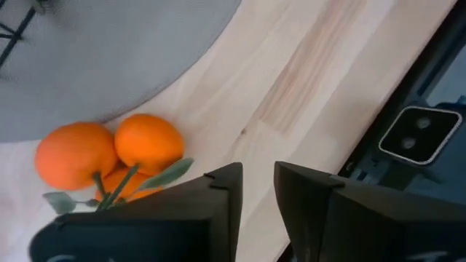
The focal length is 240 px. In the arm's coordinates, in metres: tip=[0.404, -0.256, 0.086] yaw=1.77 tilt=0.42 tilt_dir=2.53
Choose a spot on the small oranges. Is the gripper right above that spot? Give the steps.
Small oranges: pixel (110, 156)
Going straight down, the gripper lands at: (218, 151)
Error right in the picture ≈ -0.073 m
Error up in the picture ≈ 0.003 m
Picture right, in the arm's axes = (cos(yaw), sin(yaw)) = (cos(1.77), sin(1.77)) = (-0.198, 0.980)
Picture up, in the arm's axes = (-sin(yaw), cos(yaw)) = (-0.980, -0.198)
Move = error right × picture right + error up × picture up = -0.073 × (-0.198, 0.980) + 0.003 × (-0.980, -0.198) = (0.012, -0.072) m
New position = tip + move = (0.404, -0.256) + (0.012, -0.072) = (0.416, -0.328) m
Distance to move = √(0.012² + (-0.072)²) = 0.073 m
Lined up (within 0.02 m)? 0.073 ≥ 0.02, so no
